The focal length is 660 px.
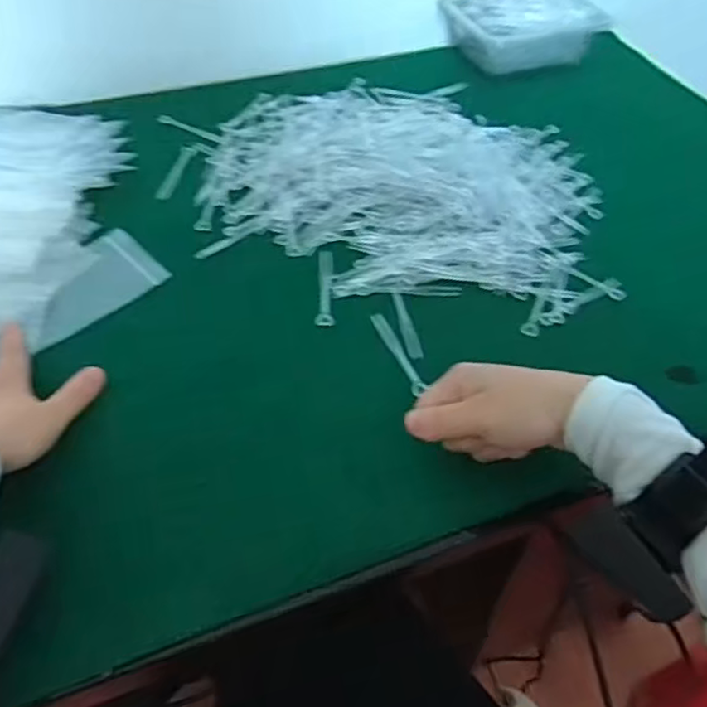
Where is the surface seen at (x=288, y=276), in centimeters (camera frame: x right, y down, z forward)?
(-5.3, -6.5, 56.3)

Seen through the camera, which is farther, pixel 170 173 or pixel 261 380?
pixel 170 173

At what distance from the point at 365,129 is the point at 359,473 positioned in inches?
13.64

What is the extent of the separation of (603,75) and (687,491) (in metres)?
0.65

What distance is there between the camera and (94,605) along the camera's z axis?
0.47 m

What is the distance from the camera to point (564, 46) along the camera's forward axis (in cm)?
75.7

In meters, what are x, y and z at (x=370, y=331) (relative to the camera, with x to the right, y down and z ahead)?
(0.015, -0.017, 0.532)

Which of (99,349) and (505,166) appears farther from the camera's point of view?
(505,166)

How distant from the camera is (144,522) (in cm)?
49.9

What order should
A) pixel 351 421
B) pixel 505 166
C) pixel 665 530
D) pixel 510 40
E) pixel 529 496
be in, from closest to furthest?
pixel 665 530 → pixel 529 496 → pixel 351 421 → pixel 505 166 → pixel 510 40

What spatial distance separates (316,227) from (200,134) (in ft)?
0.63

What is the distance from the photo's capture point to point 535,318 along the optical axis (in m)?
0.52

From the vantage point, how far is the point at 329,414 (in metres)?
0.53

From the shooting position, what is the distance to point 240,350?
53.9cm

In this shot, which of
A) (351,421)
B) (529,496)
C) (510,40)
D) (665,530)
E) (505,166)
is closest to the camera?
(665,530)

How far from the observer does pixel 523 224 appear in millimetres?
584

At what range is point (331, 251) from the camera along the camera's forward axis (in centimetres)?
57.9

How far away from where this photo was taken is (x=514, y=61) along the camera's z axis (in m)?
0.76

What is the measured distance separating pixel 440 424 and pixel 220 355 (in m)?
0.21

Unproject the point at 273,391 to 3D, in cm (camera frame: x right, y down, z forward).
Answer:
(-6.3, 3.1, 53.7)

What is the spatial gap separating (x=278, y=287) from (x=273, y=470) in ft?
0.49

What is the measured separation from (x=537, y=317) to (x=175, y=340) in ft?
0.95
